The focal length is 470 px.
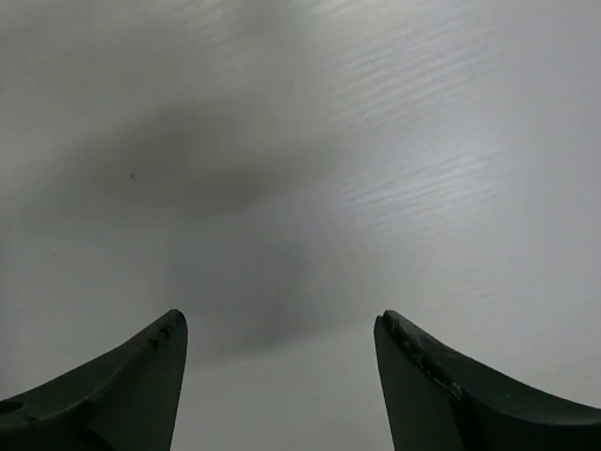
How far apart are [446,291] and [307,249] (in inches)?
2.95

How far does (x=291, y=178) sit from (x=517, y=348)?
15.7cm

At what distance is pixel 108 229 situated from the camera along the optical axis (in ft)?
0.683

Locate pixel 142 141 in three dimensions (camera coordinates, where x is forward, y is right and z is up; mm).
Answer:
(194, -66, 35)

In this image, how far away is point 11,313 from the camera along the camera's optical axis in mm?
222

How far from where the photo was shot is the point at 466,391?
3.17 inches

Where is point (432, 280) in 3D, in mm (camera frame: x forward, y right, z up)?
(231, 65, -27)

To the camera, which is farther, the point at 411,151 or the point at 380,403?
the point at 380,403

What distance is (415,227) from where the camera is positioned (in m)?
0.219

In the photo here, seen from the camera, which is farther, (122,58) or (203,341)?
(203,341)

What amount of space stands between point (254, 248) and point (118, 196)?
65 mm

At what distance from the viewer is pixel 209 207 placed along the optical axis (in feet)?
0.681

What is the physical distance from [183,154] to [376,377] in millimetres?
156

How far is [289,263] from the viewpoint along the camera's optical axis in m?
0.222

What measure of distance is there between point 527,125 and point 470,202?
0.040 metres

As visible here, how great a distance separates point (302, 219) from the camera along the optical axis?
0.700 feet

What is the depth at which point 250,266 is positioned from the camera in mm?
221

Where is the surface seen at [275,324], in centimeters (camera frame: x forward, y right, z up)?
(23.5, -1.3, -5.0)

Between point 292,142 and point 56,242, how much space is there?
0.118 m

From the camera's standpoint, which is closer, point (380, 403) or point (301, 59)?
point (301, 59)

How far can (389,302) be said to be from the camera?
0.234 m
